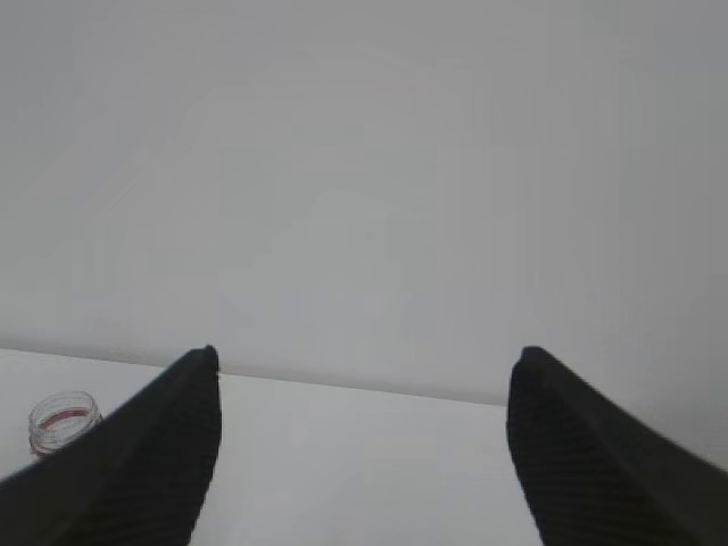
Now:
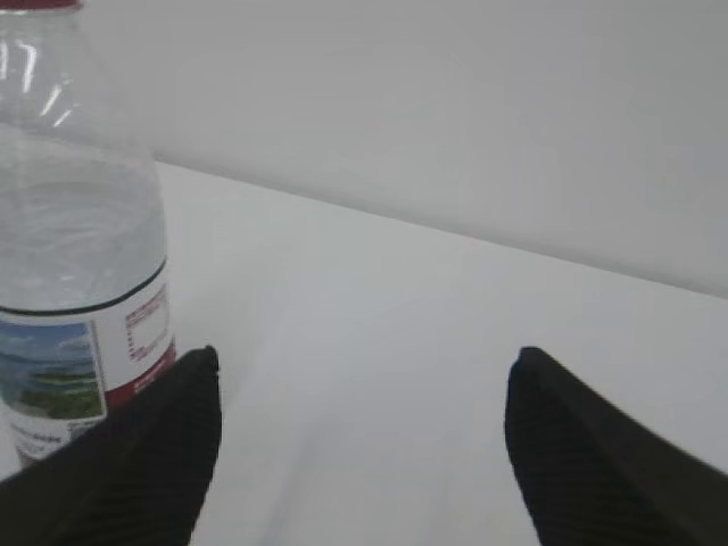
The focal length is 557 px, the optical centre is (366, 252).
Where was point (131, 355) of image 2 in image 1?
out of view
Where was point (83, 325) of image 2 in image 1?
out of view
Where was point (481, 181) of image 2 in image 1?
[392, 344]
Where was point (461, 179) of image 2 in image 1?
[376, 344]
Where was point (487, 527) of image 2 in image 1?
out of view
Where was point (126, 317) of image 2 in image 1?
out of view
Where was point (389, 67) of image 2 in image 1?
[309, 274]
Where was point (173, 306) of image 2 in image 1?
hidden
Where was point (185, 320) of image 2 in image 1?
hidden
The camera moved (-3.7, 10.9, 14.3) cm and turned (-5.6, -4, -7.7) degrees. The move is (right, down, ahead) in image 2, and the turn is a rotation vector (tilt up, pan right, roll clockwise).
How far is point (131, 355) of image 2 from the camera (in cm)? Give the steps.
Match in image 1: out of view, so can't triangulate
Depth ≈ 18.6 cm
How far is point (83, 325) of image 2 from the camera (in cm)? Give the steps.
Match in image 1: out of view, so can't triangulate
Depth ≈ 17.0 cm
